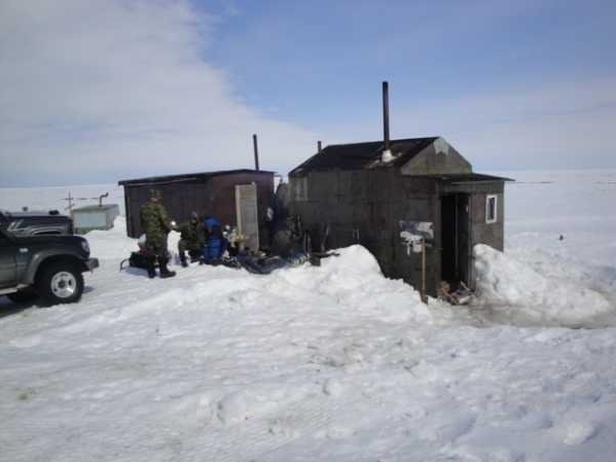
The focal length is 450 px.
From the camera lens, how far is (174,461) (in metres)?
3.83

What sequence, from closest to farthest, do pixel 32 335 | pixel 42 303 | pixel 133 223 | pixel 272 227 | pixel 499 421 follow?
pixel 499 421 → pixel 32 335 → pixel 42 303 → pixel 272 227 → pixel 133 223

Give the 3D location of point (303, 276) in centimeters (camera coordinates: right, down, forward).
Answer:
(-9, 101, 1012)

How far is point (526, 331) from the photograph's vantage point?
273 inches

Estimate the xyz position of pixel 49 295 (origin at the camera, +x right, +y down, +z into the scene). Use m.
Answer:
(-4.86, 1.22, 8.51)

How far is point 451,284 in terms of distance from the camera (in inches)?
465

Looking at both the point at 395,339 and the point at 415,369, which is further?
the point at 395,339

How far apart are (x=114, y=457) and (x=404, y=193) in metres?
8.69

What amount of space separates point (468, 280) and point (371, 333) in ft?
16.6

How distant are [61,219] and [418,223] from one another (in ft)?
31.6

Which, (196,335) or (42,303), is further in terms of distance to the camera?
(42,303)

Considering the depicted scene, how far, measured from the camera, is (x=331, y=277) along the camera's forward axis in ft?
32.6

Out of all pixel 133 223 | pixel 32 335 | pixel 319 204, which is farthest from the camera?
pixel 133 223

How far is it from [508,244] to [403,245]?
7.93 meters

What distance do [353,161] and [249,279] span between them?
5.06 m

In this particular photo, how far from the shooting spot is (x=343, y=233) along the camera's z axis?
1245 cm

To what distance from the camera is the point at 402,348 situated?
651 cm

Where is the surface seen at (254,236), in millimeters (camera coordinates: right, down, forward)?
(-1884, 180, 15951)

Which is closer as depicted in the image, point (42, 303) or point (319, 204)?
point (42, 303)

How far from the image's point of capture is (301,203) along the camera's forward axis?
13.7 m

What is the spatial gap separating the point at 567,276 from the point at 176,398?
11252 mm

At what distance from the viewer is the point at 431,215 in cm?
1050

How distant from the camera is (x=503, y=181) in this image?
12037mm
